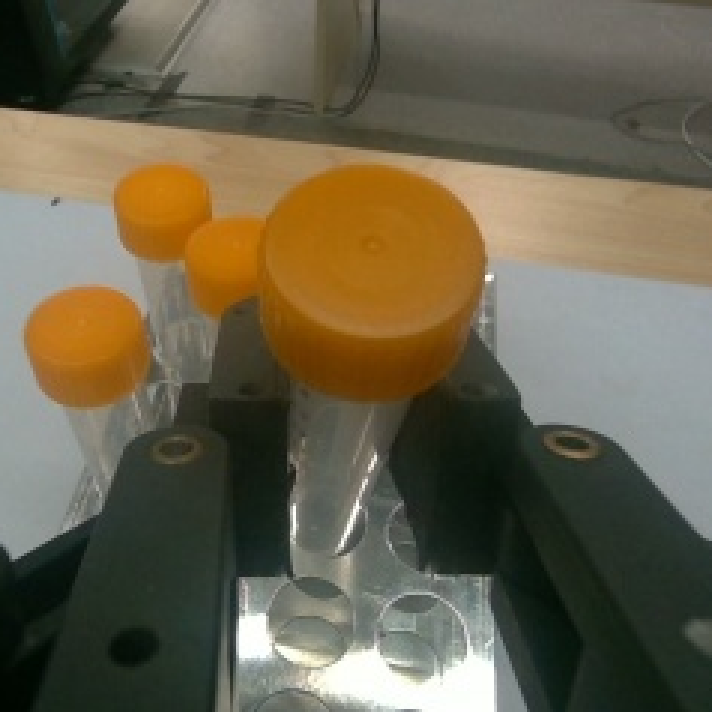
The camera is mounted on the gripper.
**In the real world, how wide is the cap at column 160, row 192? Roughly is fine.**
Around 2 cm

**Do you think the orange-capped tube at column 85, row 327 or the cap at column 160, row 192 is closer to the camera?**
The orange-capped tube

